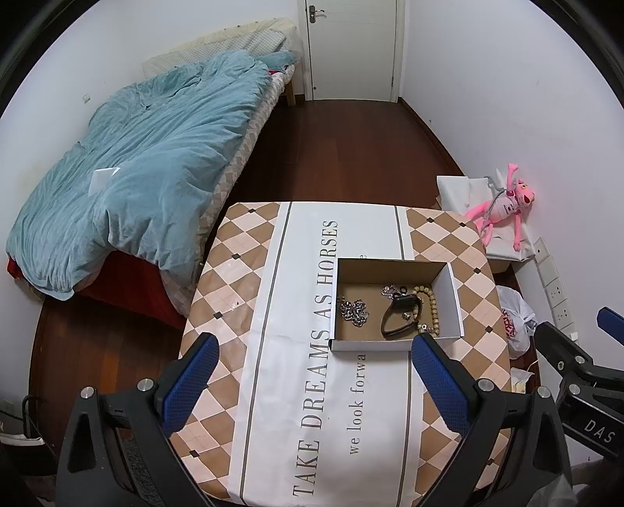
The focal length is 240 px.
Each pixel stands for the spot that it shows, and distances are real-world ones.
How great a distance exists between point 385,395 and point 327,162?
1311 millimetres

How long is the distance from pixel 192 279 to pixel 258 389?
27.1cm

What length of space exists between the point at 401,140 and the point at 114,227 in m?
1.73

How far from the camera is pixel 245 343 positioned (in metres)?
0.35

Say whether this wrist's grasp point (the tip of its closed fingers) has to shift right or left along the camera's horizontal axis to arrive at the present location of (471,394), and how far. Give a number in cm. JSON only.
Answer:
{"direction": "right", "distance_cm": 5.6}

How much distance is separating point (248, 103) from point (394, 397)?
3.116ft

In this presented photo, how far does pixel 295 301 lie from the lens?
1.258 feet

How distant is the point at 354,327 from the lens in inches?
13.91

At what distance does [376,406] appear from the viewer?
28.7cm

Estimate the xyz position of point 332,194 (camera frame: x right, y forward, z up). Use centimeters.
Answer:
(9.3, 117.4, 35.7)

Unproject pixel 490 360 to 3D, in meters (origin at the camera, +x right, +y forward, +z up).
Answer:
(0.297, 0.298, -0.161)

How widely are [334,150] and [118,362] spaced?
166.4 centimetres

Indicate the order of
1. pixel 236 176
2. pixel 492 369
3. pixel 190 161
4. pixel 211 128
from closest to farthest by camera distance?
pixel 492 369, pixel 190 161, pixel 211 128, pixel 236 176

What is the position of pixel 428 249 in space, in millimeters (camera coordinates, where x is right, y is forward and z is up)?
(222, 425, 32)

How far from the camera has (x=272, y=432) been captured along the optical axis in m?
0.27

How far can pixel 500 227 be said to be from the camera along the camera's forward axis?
75.1 centimetres

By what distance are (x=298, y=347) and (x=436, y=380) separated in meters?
0.28

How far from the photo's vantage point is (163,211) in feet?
1.23

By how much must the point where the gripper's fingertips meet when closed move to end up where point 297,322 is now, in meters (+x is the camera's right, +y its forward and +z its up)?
(-0.025, 0.234, -0.054)

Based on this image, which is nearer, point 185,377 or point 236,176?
point 185,377

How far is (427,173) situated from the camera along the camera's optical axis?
4.145 ft

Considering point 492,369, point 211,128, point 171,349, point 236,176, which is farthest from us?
point 171,349

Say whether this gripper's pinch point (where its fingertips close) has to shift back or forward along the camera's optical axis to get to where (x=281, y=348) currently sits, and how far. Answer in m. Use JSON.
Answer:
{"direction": "forward", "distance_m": 0.212}

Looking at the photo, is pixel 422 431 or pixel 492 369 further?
pixel 492 369

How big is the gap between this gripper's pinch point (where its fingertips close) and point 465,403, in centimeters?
8.9

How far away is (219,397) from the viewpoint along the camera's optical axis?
0.986 ft
